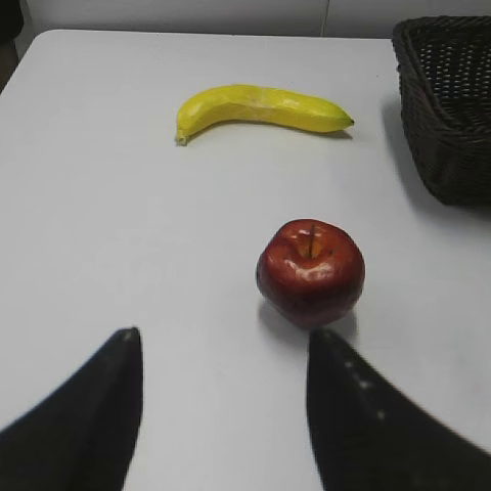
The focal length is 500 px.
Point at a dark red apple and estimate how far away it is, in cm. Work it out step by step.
Pixel: (309, 269)
Opposite edges: (275, 234), (350, 309)
Size in pixels = √((350 − 275)² + (309 − 234)²) = 106 px
Actual size ≈ 7.0 cm
Distance = focal length × actual size / size in pixels = 500 × 7.0 / 106 = 33.0 cm
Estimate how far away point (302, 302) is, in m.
0.325
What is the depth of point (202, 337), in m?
0.367
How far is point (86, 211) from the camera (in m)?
0.447
